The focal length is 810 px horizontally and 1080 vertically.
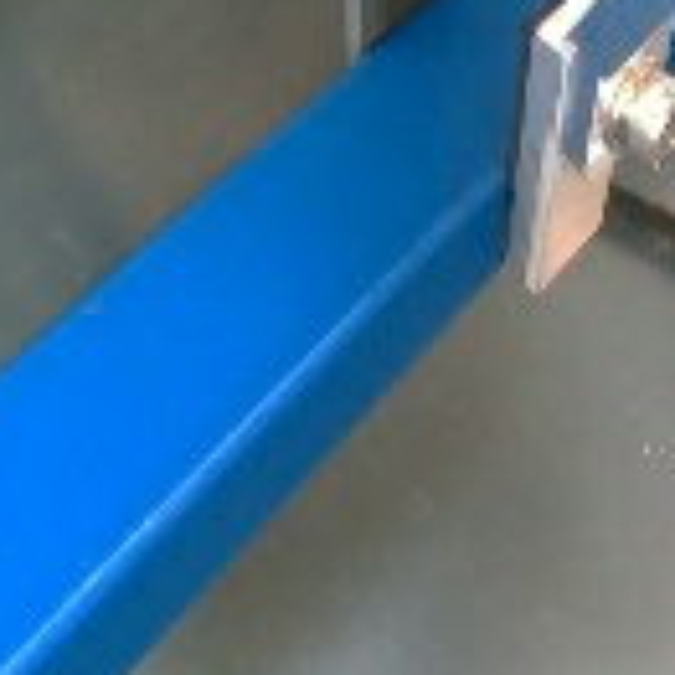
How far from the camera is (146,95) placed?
21.5cm

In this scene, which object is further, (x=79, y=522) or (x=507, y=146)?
(x=507, y=146)

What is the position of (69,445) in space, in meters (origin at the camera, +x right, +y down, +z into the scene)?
(-0.039, 0.012, 0.123)

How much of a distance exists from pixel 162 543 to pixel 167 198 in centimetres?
11.4

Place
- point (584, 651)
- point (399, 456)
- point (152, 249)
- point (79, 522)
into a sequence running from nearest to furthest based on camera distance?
point (79, 522) < point (152, 249) < point (584, 651) < point (399, 456)

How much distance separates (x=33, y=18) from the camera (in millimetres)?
199

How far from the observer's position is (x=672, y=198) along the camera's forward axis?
22.8 cm

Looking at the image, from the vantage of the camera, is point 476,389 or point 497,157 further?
point 476,389

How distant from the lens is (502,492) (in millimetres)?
213

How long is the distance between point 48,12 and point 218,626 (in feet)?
0.395

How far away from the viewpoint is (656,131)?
117mm

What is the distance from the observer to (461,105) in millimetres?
147

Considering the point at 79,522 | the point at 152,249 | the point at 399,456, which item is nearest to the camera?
the point at 79,522

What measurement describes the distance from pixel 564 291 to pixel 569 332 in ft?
0.035

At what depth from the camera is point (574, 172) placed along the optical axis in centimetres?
13.1

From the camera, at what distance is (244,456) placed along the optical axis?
0.123 meters

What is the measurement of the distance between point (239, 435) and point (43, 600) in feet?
0.101

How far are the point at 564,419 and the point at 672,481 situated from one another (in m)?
0.031

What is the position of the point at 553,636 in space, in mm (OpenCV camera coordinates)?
(54, 56, 197)

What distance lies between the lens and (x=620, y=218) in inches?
9.62

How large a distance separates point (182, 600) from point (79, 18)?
0.410ft

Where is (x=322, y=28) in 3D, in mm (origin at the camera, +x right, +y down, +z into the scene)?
(-4, -71, 248)
